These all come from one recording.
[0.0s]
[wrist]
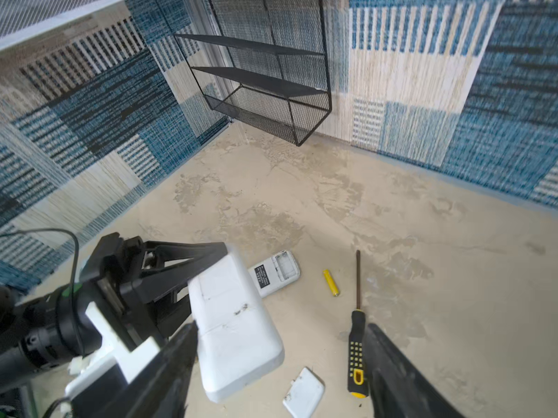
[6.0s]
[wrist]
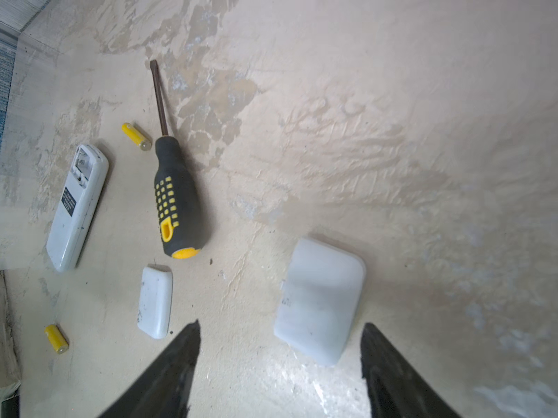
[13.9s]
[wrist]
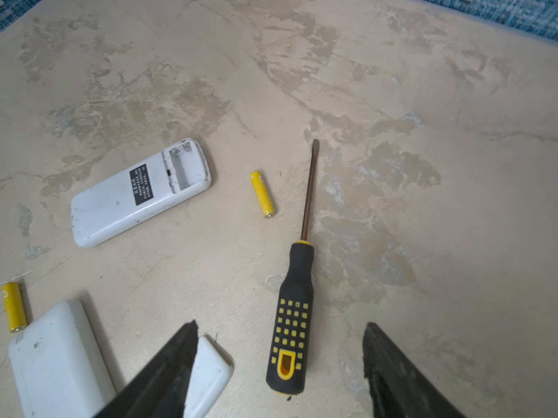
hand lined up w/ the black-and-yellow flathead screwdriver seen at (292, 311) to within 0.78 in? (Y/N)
N

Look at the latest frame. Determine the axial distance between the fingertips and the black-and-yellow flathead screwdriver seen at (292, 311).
~2.0 in

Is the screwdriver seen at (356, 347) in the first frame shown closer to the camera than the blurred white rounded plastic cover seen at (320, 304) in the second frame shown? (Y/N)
N

